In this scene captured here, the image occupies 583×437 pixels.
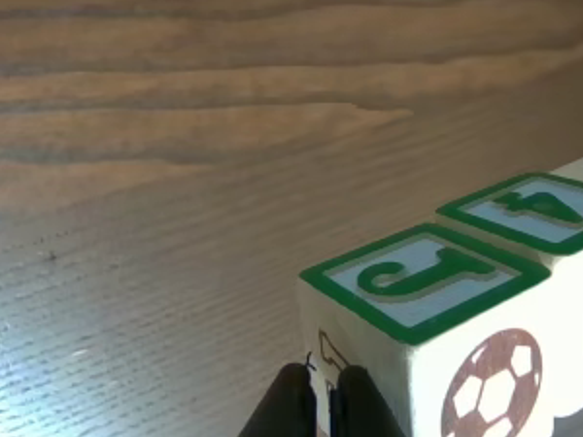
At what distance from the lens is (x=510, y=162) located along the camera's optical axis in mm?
325

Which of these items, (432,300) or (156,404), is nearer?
(432,300)

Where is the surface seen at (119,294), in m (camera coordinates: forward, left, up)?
(0.229, 0.060, -0.026)

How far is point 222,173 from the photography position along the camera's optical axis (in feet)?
0.789

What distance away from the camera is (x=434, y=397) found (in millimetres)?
86

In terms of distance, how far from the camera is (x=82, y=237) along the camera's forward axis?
21.8cm

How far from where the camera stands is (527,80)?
1.055 feet

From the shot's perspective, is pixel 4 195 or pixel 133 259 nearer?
pixel 4 195

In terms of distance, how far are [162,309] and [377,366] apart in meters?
0.161

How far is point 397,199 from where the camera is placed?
289 millimetres

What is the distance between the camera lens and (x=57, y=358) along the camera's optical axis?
222mm

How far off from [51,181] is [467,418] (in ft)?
0.533

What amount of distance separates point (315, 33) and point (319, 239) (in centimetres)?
8.6

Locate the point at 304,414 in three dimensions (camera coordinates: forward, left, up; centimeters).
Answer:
(7.9, -0.2, -2.4)

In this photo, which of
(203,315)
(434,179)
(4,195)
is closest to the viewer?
(4,195)

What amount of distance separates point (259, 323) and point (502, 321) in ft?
0.587

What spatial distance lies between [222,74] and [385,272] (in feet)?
0.494

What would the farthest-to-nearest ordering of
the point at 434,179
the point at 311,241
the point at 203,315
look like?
1. the point at 434,179
2. the point at 311,241
3. the point at 203,315

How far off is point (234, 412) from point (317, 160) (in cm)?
10.9

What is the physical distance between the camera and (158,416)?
246mm

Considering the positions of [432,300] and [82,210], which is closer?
[432,300]

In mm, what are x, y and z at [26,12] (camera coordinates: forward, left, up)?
(195, 82, 64)

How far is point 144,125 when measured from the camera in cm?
22.1
